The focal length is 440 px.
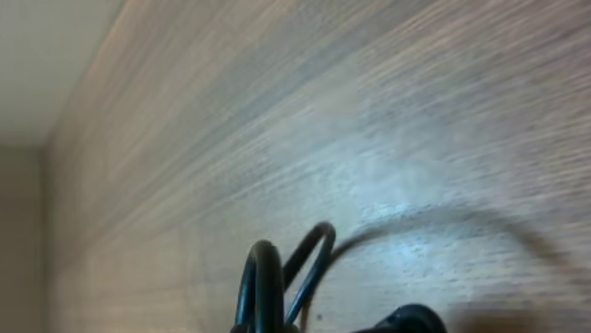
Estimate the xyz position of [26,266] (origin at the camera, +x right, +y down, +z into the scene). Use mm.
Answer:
(-526, 195, 801)

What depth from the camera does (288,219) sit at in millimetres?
261

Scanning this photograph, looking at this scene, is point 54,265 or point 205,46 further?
point 54,265

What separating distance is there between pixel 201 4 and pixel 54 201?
0.57m

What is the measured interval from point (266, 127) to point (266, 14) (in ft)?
0.25

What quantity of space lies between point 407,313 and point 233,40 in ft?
0.73

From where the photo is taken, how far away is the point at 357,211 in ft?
0.72

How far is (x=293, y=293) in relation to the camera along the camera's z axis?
25.3 centimetres

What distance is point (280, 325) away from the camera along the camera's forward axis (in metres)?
0.09

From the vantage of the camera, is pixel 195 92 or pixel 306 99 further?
pixel 195 92

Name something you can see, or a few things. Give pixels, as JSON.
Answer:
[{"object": "cables", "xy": [270, 274]}]

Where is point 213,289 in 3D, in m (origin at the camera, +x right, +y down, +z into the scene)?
(-0.063, 0.093, 0.322)

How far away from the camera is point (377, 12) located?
219mm

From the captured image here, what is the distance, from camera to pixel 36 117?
0.74m

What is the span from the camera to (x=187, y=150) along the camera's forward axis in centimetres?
36.7

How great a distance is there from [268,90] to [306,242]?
0.10 m

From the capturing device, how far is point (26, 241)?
81.3 centimetres

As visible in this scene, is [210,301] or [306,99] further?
[210,301]
